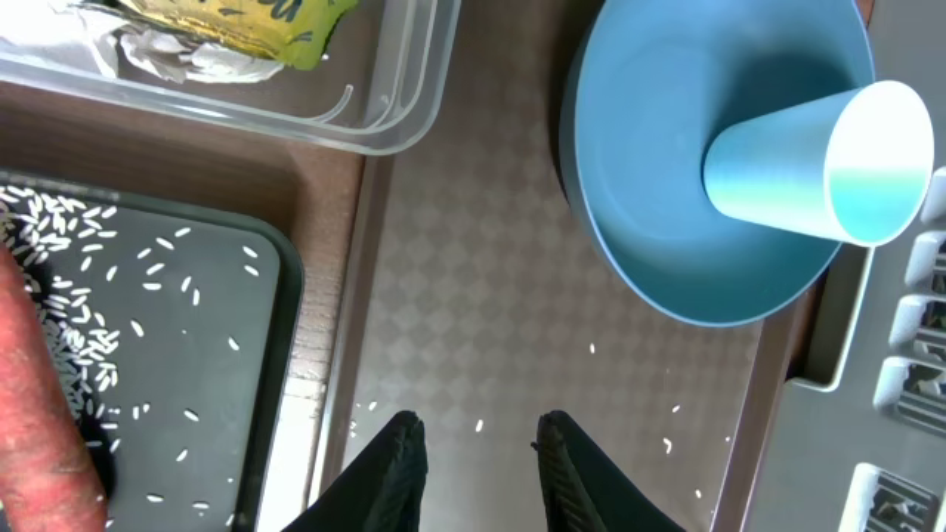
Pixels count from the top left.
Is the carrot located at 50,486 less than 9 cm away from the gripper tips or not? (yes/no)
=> No
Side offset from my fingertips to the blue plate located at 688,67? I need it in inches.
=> 4.9 right
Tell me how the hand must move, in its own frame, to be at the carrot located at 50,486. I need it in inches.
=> 6.2 left, 3.1 down and 2.1 forward
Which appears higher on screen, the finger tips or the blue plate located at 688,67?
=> The blue plate located at 688,67
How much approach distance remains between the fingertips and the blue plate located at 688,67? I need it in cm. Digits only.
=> 23.1
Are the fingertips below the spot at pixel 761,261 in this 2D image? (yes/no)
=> Yes
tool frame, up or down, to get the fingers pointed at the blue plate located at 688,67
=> up
